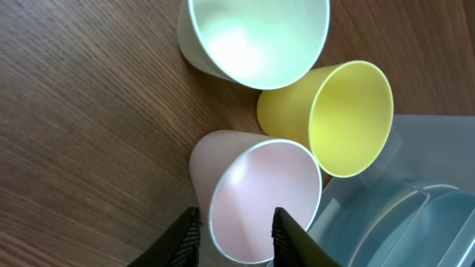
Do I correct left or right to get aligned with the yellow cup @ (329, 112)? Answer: right
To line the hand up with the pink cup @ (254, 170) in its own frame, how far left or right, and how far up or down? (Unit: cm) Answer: 1.5 to the right, 4.2 down
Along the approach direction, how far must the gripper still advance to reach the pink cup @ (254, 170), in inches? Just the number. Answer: 3.7
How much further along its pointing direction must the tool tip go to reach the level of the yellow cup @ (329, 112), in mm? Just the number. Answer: 120
